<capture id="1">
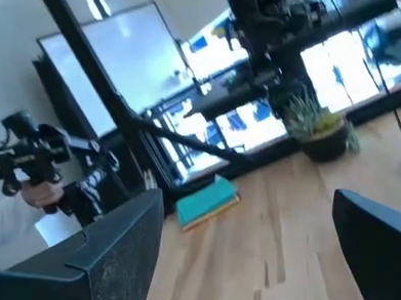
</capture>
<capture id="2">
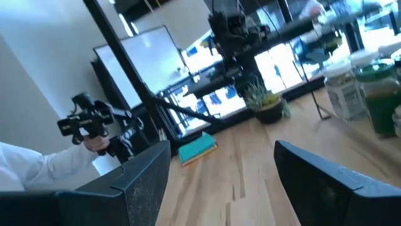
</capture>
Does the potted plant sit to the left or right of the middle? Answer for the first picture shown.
right
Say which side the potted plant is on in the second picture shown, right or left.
right
